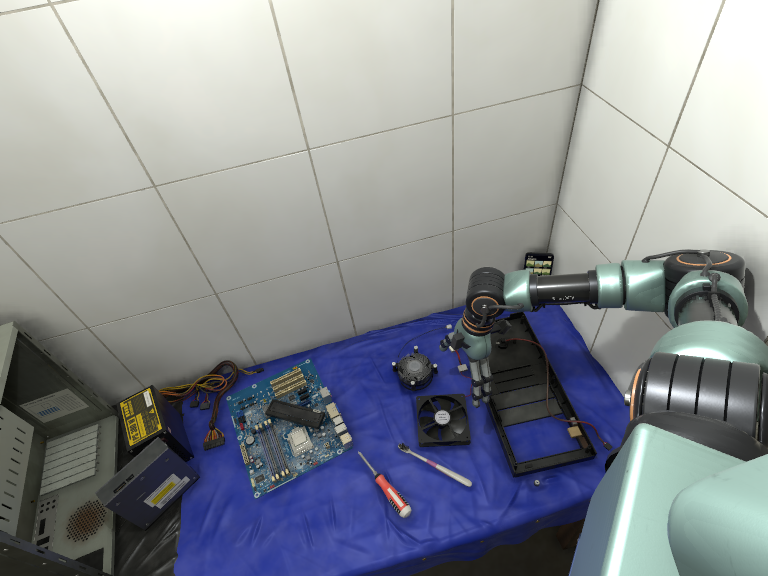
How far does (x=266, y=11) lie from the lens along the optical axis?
702 millimetres

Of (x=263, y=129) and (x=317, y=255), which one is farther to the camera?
(x=317, y=255)

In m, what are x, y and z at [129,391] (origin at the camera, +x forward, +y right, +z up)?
(1.227, -0.680, -0.277)

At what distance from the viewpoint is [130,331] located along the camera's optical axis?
1081 mm

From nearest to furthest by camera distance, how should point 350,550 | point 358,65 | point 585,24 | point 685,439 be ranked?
point 685,439 < point 358,65 < point 585,24 < point 350,550

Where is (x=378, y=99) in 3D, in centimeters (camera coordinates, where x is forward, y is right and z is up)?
(84.5, -1.0, 34.7)

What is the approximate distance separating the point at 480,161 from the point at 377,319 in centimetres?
51.6

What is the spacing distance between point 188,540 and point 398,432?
510mm

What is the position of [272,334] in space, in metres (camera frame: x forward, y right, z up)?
(1.217, -0.296, -0.123)

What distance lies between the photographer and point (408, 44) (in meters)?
0.790

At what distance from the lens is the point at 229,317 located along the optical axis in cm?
113.4

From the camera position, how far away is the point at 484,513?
3.149 feet

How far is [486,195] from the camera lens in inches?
42.27

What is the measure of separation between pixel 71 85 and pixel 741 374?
36.37 inches

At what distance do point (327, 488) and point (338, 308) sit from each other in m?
0.436

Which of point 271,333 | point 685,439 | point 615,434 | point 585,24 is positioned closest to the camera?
point 685,439

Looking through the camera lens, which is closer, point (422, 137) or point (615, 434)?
point (422, 137)

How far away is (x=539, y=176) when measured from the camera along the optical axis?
107.5 cm

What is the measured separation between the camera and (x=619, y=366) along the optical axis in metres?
1.074

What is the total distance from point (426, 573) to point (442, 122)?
1.432 metres

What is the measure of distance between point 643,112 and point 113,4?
846 millimetres

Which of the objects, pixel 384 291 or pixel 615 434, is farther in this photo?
pixel 384 291

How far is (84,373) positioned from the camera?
1137 millimetres
